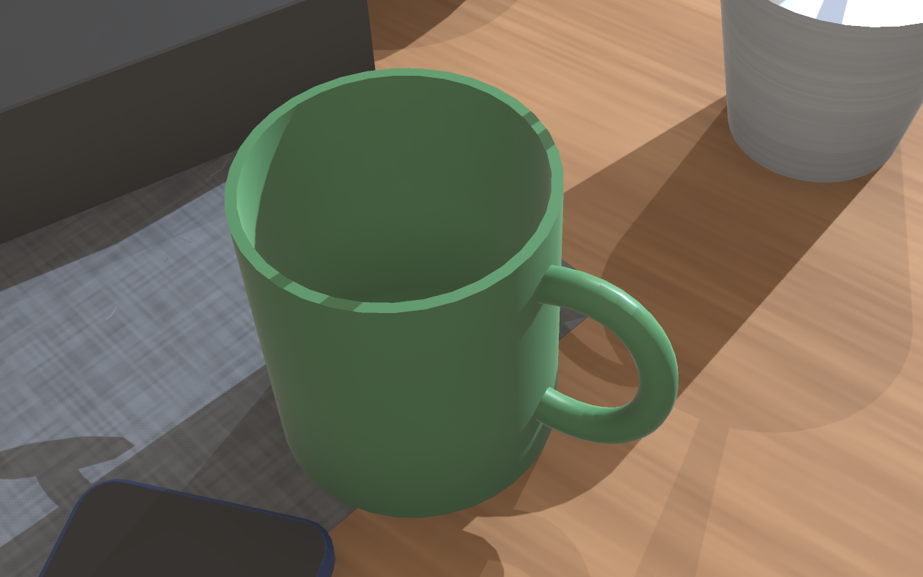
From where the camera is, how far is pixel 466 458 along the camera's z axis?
1.111 ft

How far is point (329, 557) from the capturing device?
1.125 feet

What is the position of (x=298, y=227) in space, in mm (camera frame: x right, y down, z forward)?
(-46, -17, 360)

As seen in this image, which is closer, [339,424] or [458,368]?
[458,368]

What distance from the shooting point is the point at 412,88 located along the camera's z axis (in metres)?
0.34

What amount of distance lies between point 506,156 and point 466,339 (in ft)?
0.22

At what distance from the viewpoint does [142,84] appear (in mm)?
414

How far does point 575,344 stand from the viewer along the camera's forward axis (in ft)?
1.29

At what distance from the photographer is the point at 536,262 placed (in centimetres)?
30.0

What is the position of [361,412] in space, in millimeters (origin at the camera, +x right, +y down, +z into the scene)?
(-25, 31, 319)

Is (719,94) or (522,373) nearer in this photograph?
(522,373)

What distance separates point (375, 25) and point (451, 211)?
0.492ft

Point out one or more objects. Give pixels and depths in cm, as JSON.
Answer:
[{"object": "mug", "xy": [412, 229], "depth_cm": 38.4}]

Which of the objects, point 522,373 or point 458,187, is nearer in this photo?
point 522,373

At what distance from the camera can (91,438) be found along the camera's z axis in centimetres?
37.9

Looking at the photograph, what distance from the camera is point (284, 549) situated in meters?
0.34

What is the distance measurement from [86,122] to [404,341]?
17.5 cm

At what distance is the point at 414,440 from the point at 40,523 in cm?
11.7
